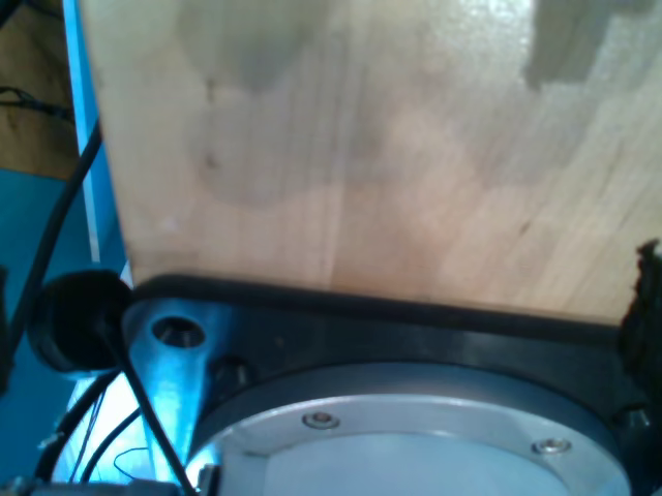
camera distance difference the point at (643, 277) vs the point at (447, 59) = 31mm
